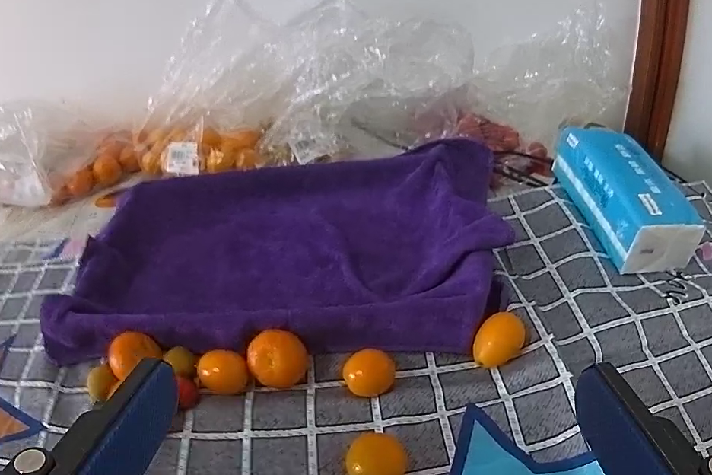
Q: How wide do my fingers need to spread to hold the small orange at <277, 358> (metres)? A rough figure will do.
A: 0.04 meters.
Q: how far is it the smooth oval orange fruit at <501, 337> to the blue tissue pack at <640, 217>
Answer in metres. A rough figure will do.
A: 0.15 meters.
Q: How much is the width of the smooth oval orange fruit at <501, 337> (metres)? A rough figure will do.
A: 0.04 meters.
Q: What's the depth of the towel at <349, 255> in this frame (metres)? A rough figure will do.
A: 0.39 meters.
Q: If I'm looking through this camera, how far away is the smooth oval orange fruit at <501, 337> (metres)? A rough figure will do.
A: 0.30 meters.
